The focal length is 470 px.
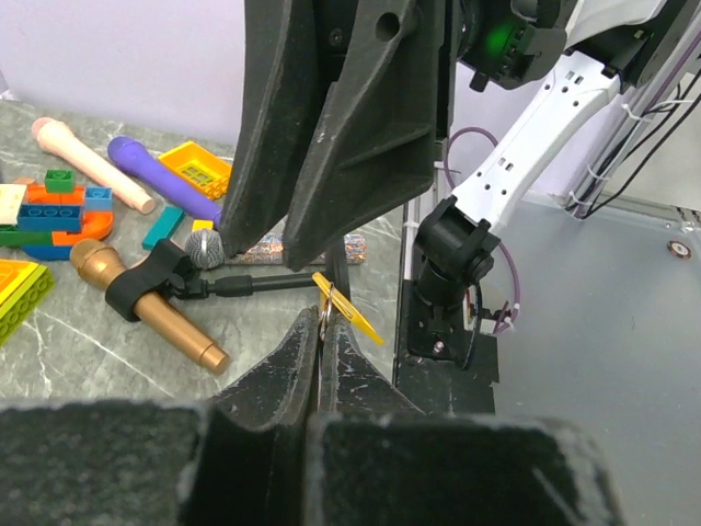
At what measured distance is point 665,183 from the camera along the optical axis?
0.929m

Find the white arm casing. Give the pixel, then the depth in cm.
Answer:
(541, 116), 47.4 cm

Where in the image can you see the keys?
(348,312)

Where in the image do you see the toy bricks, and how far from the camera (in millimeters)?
(48, 210), 549 millimeters

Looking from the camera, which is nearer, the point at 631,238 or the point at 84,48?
the point at 84,48

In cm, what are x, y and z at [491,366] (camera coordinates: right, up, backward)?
(17.0, -12.5, -57.2)

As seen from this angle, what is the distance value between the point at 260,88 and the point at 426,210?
60.6 centimetres

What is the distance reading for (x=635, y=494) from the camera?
0.497 m

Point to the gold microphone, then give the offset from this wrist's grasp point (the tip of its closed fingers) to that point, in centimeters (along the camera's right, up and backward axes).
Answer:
(151,315), offset (-21.0, -3.9, -36.4)

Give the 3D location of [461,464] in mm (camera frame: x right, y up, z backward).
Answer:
(8, -14, -32)

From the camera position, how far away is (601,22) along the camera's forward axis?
14.10 inches

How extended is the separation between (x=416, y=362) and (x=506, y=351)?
122 mm

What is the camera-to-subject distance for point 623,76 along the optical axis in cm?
44.9

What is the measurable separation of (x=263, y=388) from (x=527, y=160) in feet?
1.512

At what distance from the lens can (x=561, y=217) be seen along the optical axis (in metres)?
0.798

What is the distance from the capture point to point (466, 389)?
545mm

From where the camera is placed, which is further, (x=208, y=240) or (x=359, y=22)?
(x=208, y=240)

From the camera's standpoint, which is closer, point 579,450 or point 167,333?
point 579,450

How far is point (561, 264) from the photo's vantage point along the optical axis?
0.719 meters

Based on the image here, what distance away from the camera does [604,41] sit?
0.442 m

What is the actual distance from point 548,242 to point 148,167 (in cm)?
61.4
